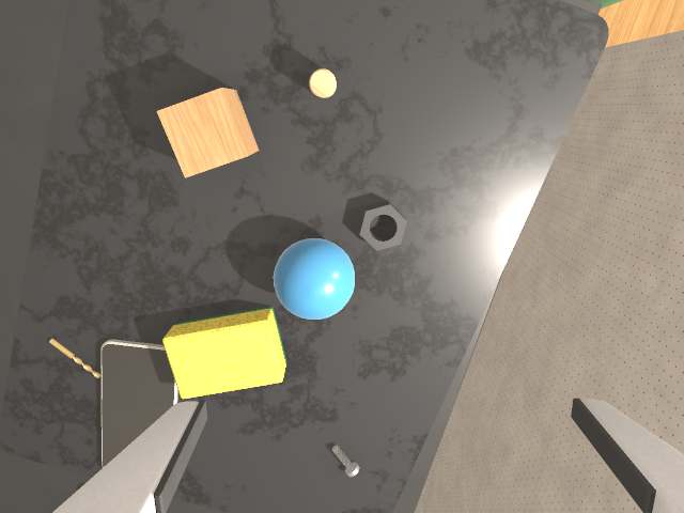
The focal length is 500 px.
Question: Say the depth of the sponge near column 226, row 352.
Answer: approximately 46 cm

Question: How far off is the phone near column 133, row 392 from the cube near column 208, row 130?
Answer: approximately 29 cm

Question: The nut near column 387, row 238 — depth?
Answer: approximately 46 cm

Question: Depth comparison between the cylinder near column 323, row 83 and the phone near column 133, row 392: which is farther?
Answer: the phone

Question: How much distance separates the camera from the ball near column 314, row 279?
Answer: approximately 41 cm

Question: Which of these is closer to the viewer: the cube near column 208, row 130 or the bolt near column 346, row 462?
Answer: the cube

